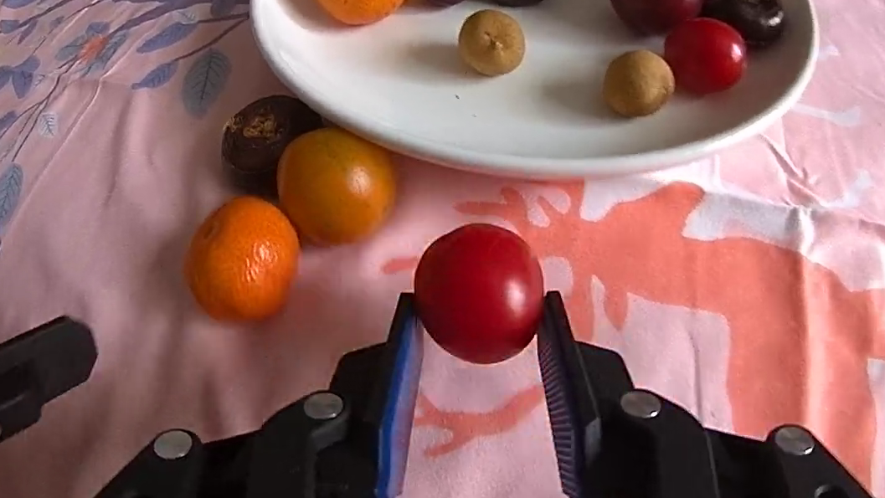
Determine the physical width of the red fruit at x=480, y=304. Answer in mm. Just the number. 29
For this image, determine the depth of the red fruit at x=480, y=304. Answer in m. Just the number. 0.106
